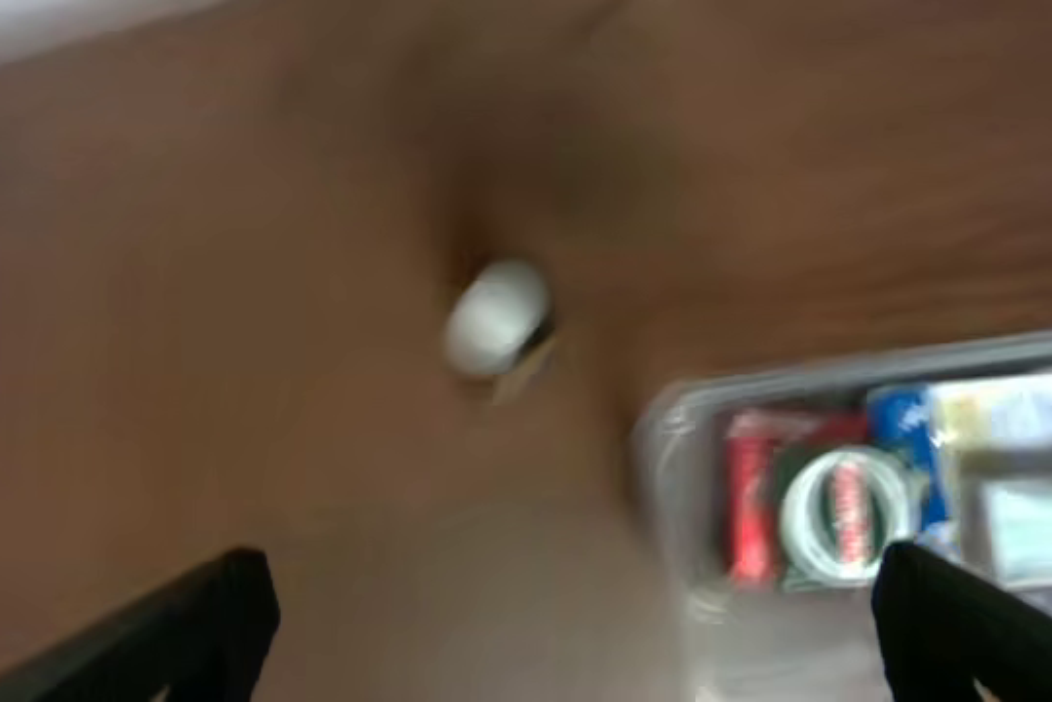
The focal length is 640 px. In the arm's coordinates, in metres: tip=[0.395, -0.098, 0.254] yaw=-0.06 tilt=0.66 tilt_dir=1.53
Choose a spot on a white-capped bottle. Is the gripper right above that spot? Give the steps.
White-capped bottle: pixel (497, 318)
Going straight down, the gripper lands at: (562, 510)
Gap right in the picture ≈ -0.027 m
Gap up in the picture ≈ 0.079 m
Picture right, in the arm's axes = (cos(yaw), sin(yaw)) = (cos(-0.06), sin(-0.06)) = (0.998, -0.060)
Picture up, in the arm's axes = (-sin(yaw), cos(yaw)) = (0.060, 0.998)
Move = gap right · picture right + gap up · picture up = -0.027 · (0.998, -0.060) + 0.079 · (0.060, 0.998) = (-0.022, 0.080) m
New position = tip + move = (0.395, -0.098) + (-0.022, 0.080) = (0.373, -0.018) m
Distance to move = √((-0.022)² + 0.080²) = 0.083 m
Lined up (within 0.02 m)? 0.083 ≥ 0.02, so no
